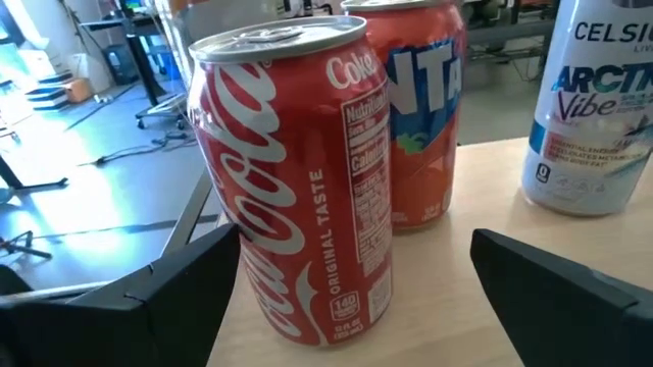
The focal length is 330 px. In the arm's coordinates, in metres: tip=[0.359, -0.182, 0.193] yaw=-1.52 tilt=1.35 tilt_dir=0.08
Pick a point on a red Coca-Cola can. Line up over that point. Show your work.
Red Coca-Cola can: pixel (296, 174)
Where the gripper would land: (364, 241)
Offset right in the image ≈ -0.015 m
Offset up in the image ≈ -0.003 m
Image right, in the arm's axes = (cos(yaw), sin(yaw)) = (cos(-1.52), sin(-1.52)) = (0.051, -0.999)
Image up, in the arm's axes = (-sin(yaw), cos(yaw)) = (0.999, 0.051)
Move = offset right * image right + offset up * image up = -0.015 * (0.051, -0.999) + (-0.003) * (0.999, 0.051) = (-0.004, 0.015) m
New position = tip + move = (0.359, -0.182) + (-0.004, 0.015) = (0.355, -0.167) m
Length of the move = sqrt((-0.004)^2 + 0.015^2) = 0.016 m
Lined up already (within 0.02 m)? 0.016 < 0.02, so yes
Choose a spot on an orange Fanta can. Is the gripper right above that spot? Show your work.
Orange Fanta can: pixel (418, 112)
Where the gripper would land: (364, 241)
Offset right in the image ≈ 0.032 m
Offset up in the image ≈ 0.066 m
Image right, in the arm's axes = (cos(yaw), sin(yaw)) = (cos(-1.52), sin(-1.52)) = (0.051, -0.999)
Image up, in the arm's axes = (-sin(yaw), cos(yaw)) = (0.999, 0.051)
Move = offset right * image right + offset up * image up = 0.032 * (0.051, -0.999) + 0.066 * (0.999, 0.051) = (0.068, -0.029) m
New position = tip + move = (0.359, -0.182) + (0.068, -0.029) = (0.427, -0.211) m
Length of the move = sqrt(0.068^2 + (-0.029)^2) = 0.074 m
Lined up (within 0.02 m)? 0.074 >= 0.02, so no
